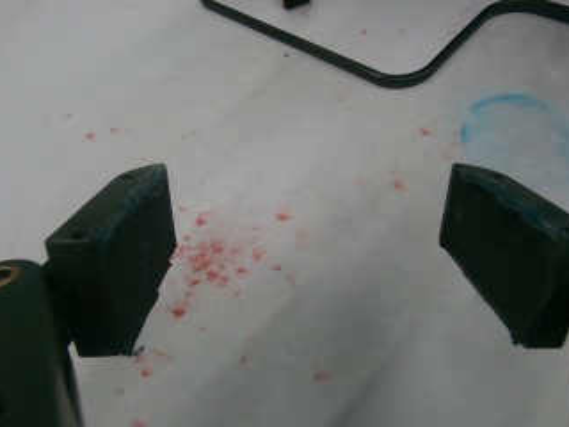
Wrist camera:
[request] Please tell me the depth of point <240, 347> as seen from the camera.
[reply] 12.3 cm
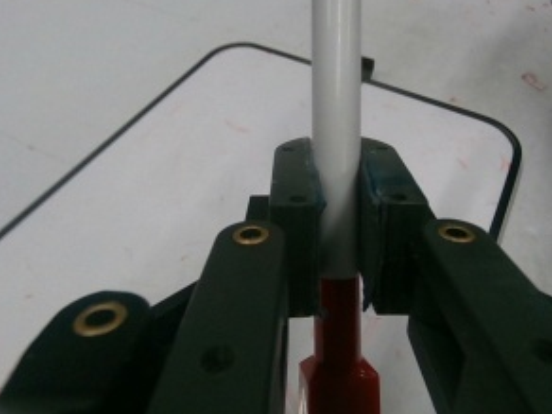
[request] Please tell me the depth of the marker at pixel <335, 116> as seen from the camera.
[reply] 9.2 cm
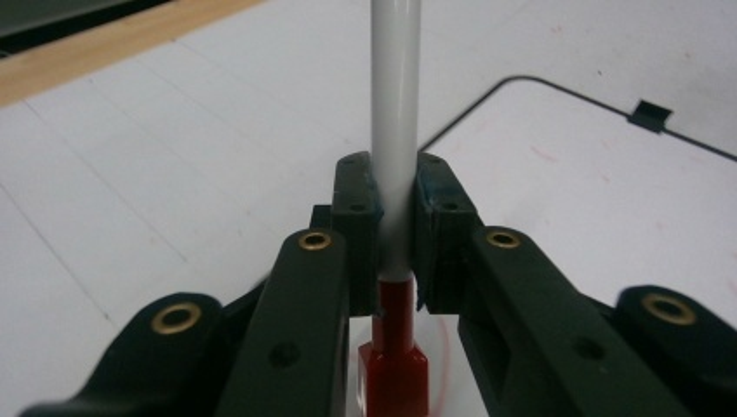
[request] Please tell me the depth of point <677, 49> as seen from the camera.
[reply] 24.6 cm
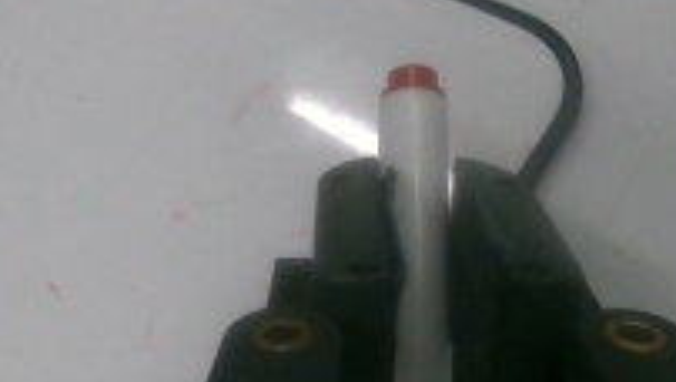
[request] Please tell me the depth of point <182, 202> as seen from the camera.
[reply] 14.5 cm
